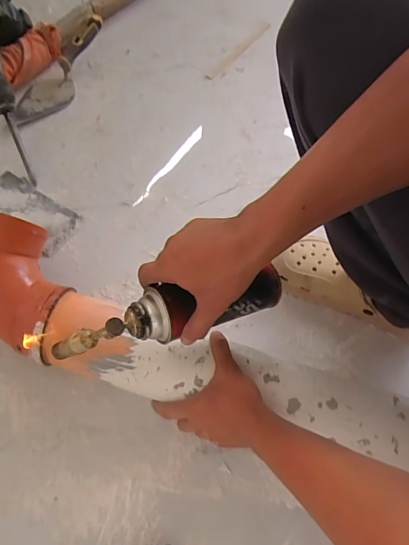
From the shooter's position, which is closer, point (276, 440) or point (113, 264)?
point (276, 440)

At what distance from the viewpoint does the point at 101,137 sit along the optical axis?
0.849m

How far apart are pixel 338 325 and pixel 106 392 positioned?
15.02 inches

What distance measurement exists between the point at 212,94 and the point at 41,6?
573mm

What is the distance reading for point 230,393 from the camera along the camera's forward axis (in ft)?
1.516

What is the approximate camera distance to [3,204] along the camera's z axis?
29.32 inches

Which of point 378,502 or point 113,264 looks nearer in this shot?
point 378,502

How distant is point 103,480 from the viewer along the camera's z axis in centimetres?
52.2

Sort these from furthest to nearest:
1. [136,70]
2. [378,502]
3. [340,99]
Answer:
[136,70], [340,99], [378,502]

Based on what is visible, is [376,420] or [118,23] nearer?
[376,420]

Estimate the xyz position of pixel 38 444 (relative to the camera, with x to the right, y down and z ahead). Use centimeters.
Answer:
(-23.6, 24.4, 55.1)

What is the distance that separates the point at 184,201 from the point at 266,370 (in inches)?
14.89

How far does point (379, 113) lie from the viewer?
1.120ft

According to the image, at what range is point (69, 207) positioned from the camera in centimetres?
75.2

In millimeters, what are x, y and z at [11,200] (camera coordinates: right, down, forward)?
(-366, -136, 752)

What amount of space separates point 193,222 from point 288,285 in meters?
0.304

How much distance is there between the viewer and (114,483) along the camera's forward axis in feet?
1.708

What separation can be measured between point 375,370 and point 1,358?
1.918 feet

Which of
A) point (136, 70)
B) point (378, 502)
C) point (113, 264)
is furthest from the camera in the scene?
point (136, 70)

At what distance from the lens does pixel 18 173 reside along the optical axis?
78.3cm

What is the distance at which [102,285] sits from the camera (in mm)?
681

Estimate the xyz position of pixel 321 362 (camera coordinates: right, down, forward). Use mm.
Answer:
(180, 142, 637)

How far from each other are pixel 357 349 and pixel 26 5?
3.831ft
